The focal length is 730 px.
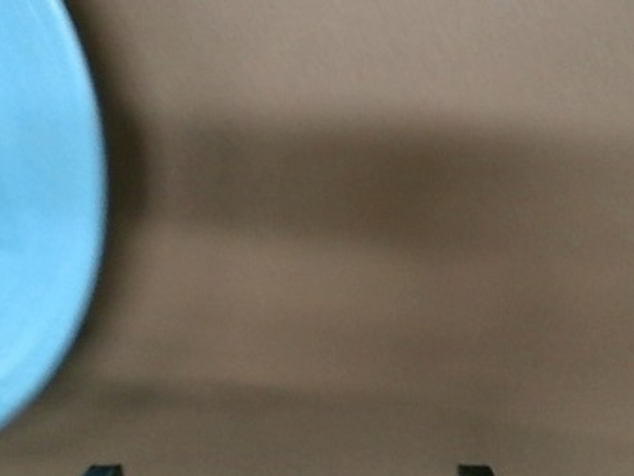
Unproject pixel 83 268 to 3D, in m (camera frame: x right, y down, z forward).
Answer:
(-0.059, 0.008, 0.187)

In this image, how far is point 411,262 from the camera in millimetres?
205

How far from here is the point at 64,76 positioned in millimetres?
183

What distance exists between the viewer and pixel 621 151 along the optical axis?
19.1 centimetres

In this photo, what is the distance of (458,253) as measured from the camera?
203 millimetres

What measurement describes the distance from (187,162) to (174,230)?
0.80 inches

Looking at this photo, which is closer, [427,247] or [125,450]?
[427,247]

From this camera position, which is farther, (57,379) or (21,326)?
(57,379)

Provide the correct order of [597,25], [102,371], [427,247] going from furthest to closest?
[102,371]
[427,247]
[597,25]

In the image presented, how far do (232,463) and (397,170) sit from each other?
0.349 feet

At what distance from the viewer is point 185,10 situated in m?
0.192

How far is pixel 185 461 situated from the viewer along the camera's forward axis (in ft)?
0.760

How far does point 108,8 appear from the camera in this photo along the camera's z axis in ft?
0.634

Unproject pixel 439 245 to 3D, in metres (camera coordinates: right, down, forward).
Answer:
(0.034, 0.002, 0.203)

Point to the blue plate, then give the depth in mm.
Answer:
(10, 380), 206 mm

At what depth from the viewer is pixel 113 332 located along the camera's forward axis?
22.1 centimetres

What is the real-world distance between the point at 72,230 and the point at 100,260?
0.073 feet

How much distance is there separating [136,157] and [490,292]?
0.349 feet
